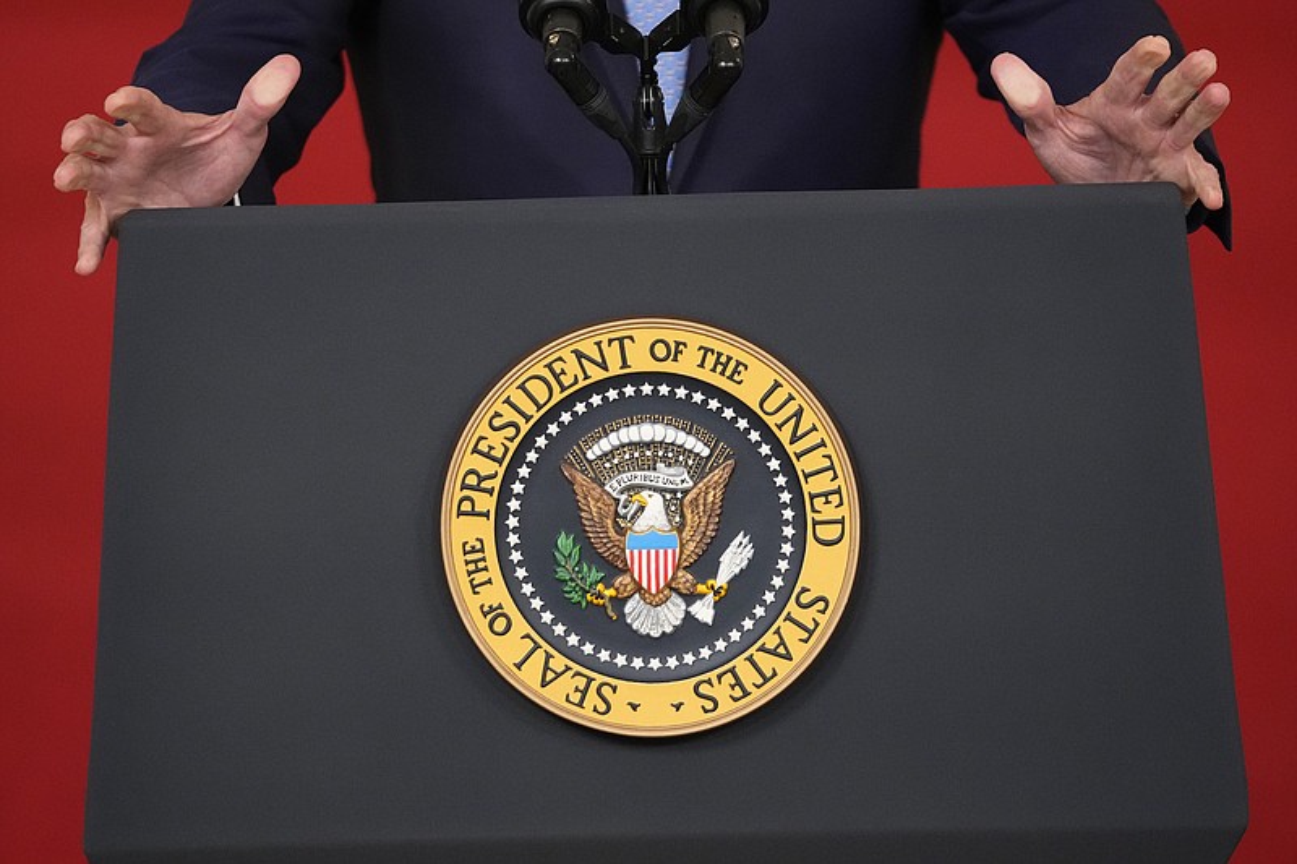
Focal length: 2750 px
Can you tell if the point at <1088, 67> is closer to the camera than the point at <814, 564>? no
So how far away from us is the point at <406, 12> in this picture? 9.7 feet
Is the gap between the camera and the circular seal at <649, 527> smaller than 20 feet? yes
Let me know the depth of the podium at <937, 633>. 6.9 feet
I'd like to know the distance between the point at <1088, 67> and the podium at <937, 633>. 2.8 feet
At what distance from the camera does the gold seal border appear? 6.9 feet
